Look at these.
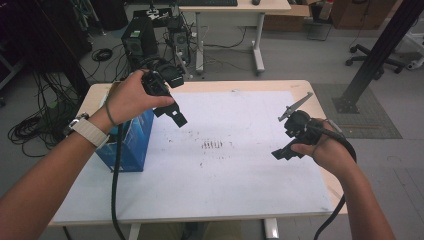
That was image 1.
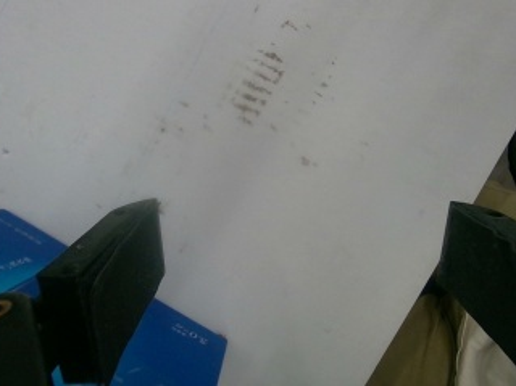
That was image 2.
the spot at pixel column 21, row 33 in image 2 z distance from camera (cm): 33.0
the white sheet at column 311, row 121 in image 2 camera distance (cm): 33.2
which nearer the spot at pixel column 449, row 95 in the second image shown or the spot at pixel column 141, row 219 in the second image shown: spot at pixel column 141, row 219 in the second image shown
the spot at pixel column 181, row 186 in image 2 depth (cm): 33.3
